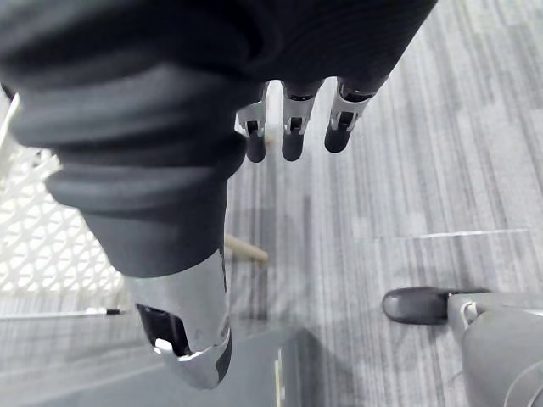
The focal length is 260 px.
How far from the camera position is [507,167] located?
50.8 cm

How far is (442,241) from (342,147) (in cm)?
47.3

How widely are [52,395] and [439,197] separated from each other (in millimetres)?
648

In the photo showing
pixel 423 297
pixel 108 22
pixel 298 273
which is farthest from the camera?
pixel 298 273

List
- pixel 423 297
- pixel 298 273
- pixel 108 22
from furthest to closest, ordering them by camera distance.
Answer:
pixel 298 273 → pixel 423 297 → pixel 108 22

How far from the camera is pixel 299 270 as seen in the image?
0.606 meters

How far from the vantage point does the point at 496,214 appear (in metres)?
0.495

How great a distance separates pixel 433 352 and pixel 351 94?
21.56 inches

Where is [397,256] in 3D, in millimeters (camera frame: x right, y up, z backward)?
(281, -95, -537)

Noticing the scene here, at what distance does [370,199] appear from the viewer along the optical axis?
1.938 feet

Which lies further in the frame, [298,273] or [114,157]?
[298,273]

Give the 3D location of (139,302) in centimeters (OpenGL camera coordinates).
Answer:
(-2.7, -2.0, -5.5)

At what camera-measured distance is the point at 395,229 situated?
0.553m

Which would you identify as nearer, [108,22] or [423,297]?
[108,22]

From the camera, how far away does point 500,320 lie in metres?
0.220

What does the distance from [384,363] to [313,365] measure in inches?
5.52

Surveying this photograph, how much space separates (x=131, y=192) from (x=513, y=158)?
70.7 centimetres

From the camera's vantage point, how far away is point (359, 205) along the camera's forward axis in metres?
0.596

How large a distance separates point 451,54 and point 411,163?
0.294 meters

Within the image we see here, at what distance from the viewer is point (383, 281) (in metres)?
0.534

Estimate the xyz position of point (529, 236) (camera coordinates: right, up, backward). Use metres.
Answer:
(0.493, -0.046, -0.465)

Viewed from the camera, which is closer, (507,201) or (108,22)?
(108,22)

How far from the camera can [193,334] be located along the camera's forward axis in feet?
0.203
